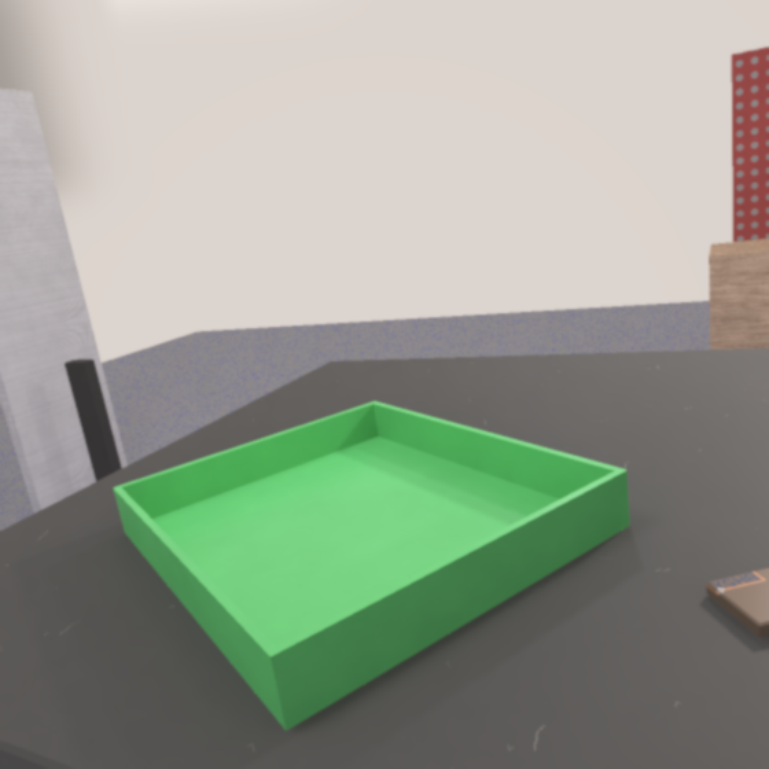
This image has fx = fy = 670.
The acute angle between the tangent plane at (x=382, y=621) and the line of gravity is 0°.
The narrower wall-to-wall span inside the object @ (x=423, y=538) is 0.19 meters.
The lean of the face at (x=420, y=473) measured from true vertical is 90°.
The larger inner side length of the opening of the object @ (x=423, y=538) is 0.22 meters.
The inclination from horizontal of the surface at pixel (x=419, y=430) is 90°.
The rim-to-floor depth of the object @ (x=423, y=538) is 0.03 meters.
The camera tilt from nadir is 75°.
